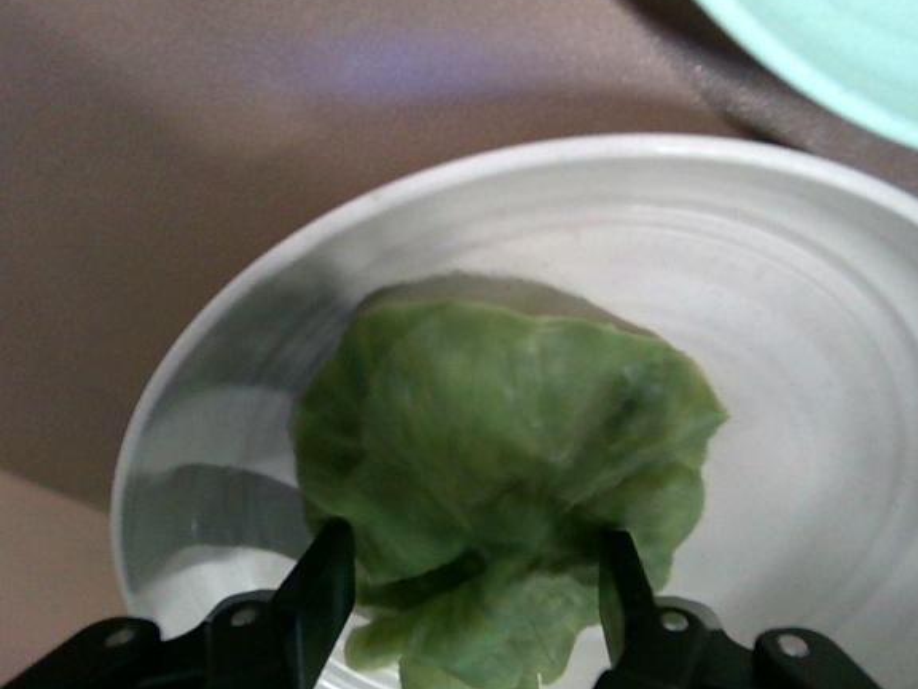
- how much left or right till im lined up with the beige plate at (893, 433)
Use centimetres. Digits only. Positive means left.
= -9.6
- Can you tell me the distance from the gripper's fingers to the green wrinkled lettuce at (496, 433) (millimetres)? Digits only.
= 64
